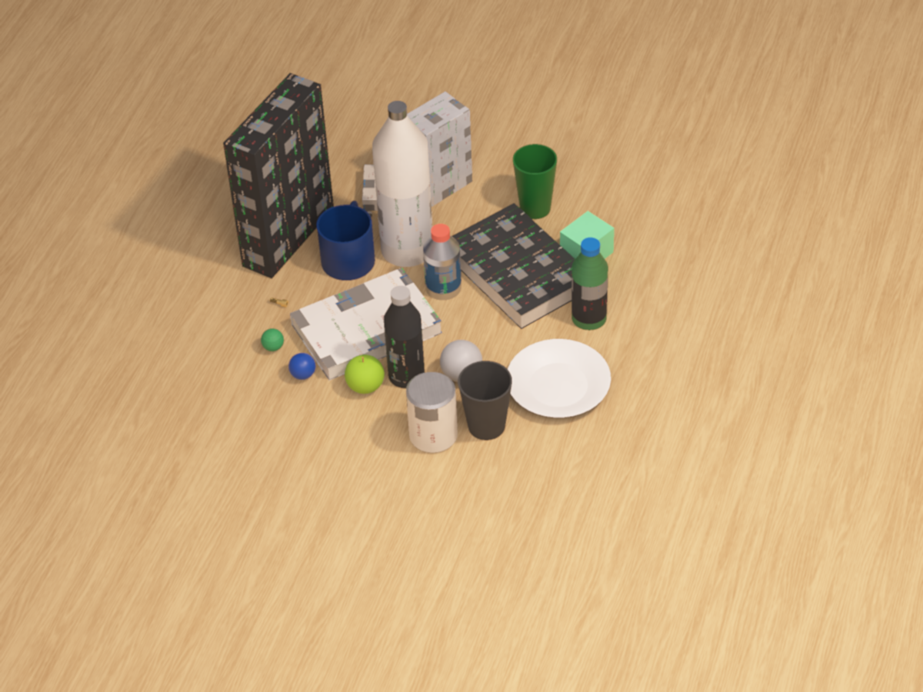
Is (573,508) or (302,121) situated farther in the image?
(302,121)

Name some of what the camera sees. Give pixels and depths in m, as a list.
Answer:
- cup [534,178]: 3.499 m

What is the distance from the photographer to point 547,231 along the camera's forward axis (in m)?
3.561

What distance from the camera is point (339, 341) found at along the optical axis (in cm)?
337.0

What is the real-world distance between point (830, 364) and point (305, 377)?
2.699 feet

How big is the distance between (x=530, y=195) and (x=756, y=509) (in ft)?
2.295

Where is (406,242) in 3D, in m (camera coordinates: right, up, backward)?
(-0.090, 0.169, -3.474)

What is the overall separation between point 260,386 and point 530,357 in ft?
1.401

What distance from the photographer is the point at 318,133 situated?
3465mm

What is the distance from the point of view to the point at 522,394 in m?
3.306

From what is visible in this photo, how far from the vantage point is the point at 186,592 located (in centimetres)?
308.7

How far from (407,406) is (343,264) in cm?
36.3

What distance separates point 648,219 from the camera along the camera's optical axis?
3573 mm

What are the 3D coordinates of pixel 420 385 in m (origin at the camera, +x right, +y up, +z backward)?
(-0.062, -0.059, -3.194)

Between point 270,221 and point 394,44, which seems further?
point 394,44

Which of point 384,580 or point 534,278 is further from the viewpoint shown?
point 534,278

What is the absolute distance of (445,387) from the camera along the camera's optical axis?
125.60 inches

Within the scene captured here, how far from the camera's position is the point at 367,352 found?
335.4 centimetres
